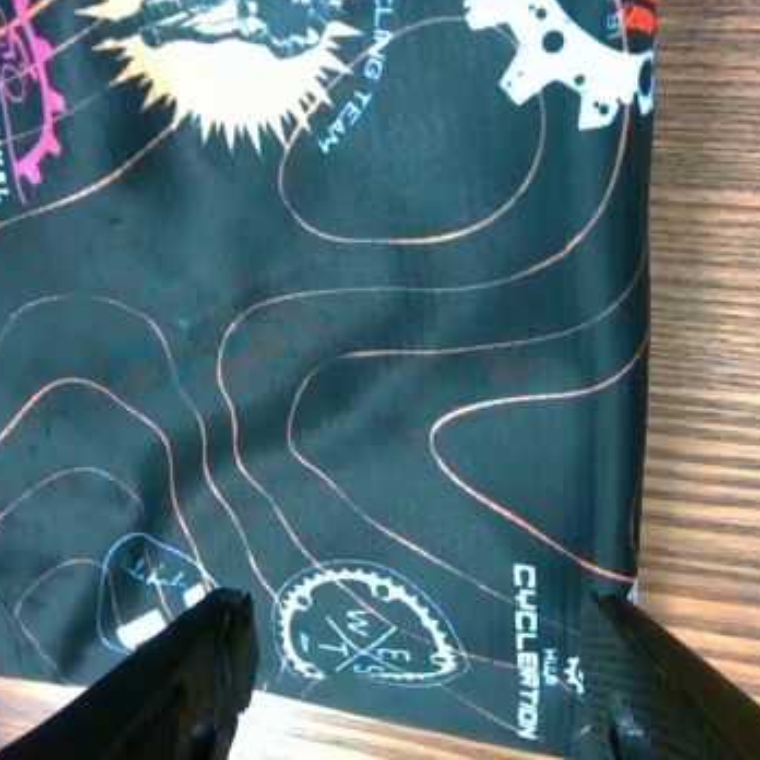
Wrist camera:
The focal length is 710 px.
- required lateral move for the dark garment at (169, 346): Left.
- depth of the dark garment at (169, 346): 0.148 meters.
